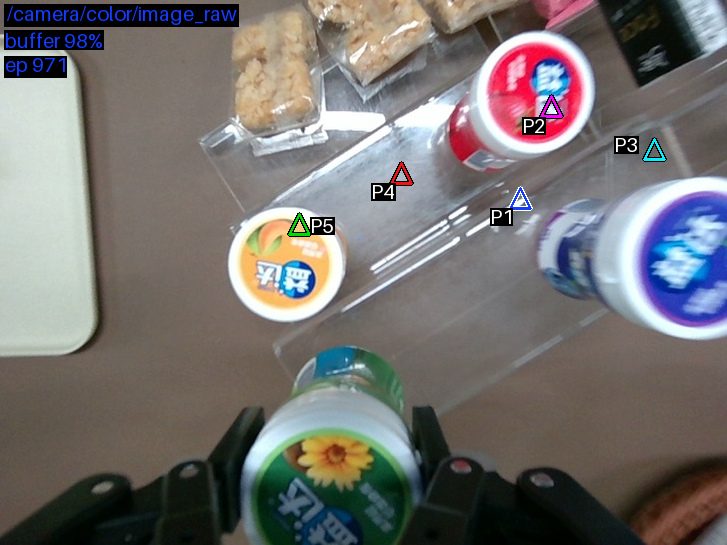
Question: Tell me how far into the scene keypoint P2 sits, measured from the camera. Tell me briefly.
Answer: About 201 millimetres from the camera.

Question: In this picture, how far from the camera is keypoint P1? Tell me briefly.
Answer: About 238 millimetres from the camera.

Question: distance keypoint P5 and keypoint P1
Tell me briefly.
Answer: roughly 121 millimetres

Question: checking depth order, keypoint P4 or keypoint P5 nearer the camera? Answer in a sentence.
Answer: Keypoint P5 is closer.

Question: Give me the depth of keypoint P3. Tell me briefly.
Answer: Looks like 227 millimetres.

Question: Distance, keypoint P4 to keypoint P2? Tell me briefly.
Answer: Just about 174 millimetres.

